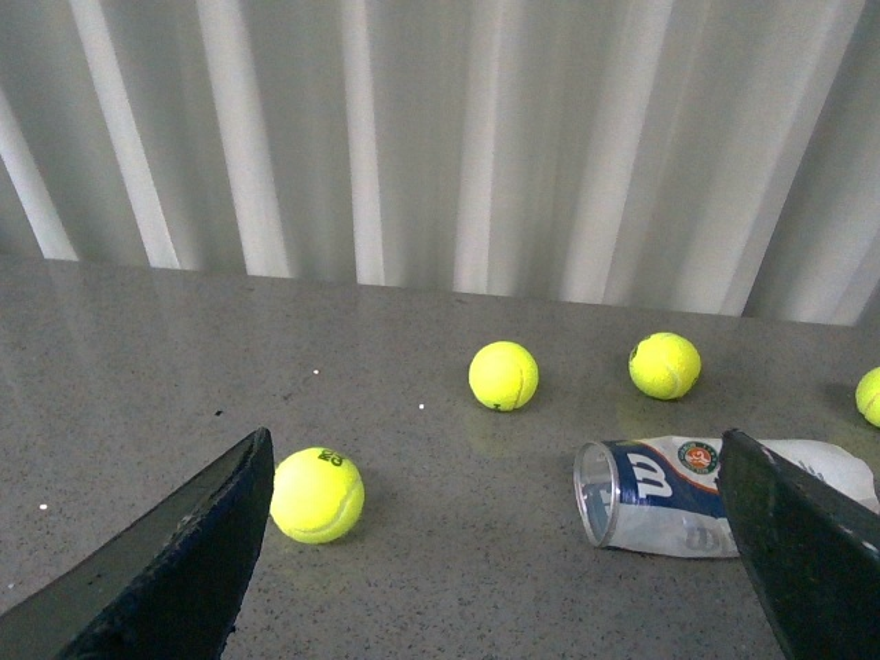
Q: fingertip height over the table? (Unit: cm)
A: approximately 27.1 cm
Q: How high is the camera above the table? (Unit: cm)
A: approximately 34.2 cm
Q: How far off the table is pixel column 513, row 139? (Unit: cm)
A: approximately 21.0 cm
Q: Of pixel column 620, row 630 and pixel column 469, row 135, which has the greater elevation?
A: pixel column 469, row 135
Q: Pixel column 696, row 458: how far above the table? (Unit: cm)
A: approximately 6.7 cm
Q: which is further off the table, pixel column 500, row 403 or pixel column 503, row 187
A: pixel column 503, row 187
